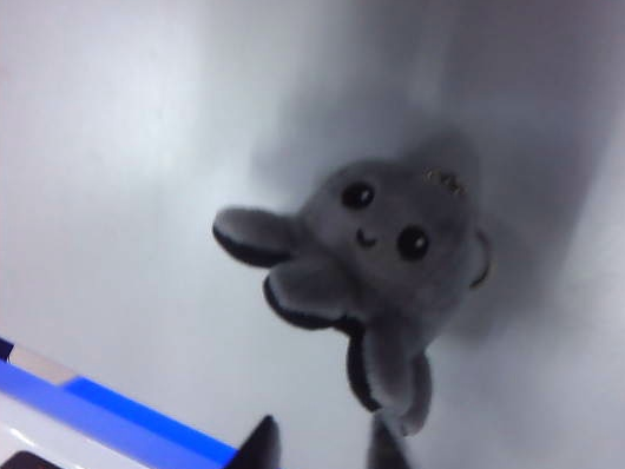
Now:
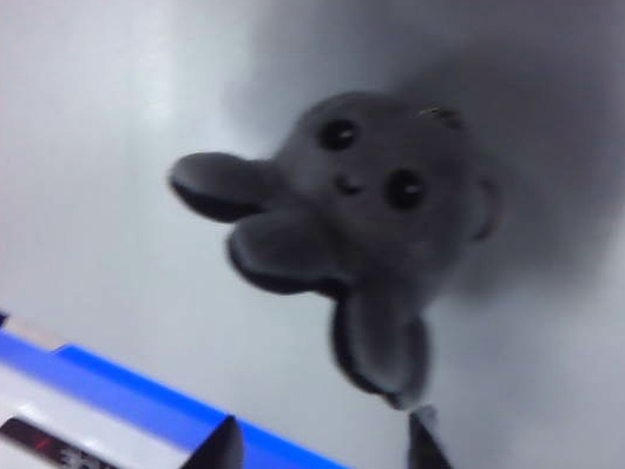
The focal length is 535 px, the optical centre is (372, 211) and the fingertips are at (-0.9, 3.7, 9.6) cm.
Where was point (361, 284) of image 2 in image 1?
[375, 323]
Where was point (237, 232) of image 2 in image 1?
[273, 276]
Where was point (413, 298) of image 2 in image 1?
[418, 336]
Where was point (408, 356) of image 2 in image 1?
[413, 386]
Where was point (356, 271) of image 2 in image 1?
[371, 311]
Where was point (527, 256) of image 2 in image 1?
[516, 302]
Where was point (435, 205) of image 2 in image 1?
[439, 257]
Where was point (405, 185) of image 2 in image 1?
[414, 239]
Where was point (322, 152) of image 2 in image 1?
[344, 210]
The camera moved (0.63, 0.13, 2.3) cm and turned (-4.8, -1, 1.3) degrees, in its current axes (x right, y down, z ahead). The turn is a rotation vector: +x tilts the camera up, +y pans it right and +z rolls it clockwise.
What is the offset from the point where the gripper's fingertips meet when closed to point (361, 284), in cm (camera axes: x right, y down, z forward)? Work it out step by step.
Match in image 1: (375, 323)
Lens distortion: small
Without the rotation = (375, 323) rotated by (4.8, 1, -1.3) degrees = (386, 277)
Disparity in x = 386 − 361 = 25 px
Pixels from centre = 386 − 372 = 14 px
Depth = (focal length × move right − pixels from centre × move ahead) ÷ disparity = (535 × 0.63 − 14 × 2.3) ÷ 25 = (337.05 − 32.2) ÷ 25 = 304.85 ÷ 25 = 12.2 cm
Right of the camera = (x − centre x) × depth ÷ focal length = (361 − 372) × 12.2 ÷ 535 = -0.3 cm
Down from the camera = (y − centre y) × depth ÷ focal length = (284 − 211) × 12.2 ÷ 535 = 1.7 cm
From the fingertips = (right, down, depth) − fingertips = (-0.3, 1.7, 12.2) − (-0.9, 3.7, 9.6) = (0.6, -2.0, 2.6) cm
Would the fingertips close on that exact spot? no
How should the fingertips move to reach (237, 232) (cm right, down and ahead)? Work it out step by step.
Match in image 1: (273, 276)
Lens distortion: small
Without the rotation = (273, 276) rotated by (4.8, 1, -1.3) degrees = (284, 233)
Disparity in x = 284 − 237 = 47 px
Pixels from centre = 284 − 372 = -88 px
Depth = (focal length × move right − pixels from centre × move ahead) ÷ disparity = (535 × 0.63 − (-88) × 2.3) ÷ 47 = (337.05 − (-202.4)) ÷ 47 = 539.45 ÷ 47 = 11.5 cm
Right of the camera = (x − centre x) × depth ÷ focal length = (237 − 372) × 11.5 ÷ 535 = -2.9 cm
Down from the camera = (y − centre y) × depth ÷ focal length = (232 − 211) × 11.5 ÷ 535 = 0.5 cm
From the fingertips = (right, down, depth) − fingertips = (-2.9, 0.5, 11.5) − (-0.9, 3.7, 9.6) = (-2.0, -3.2, 1.9) cm
Would the fingertips close on that exact spot? no
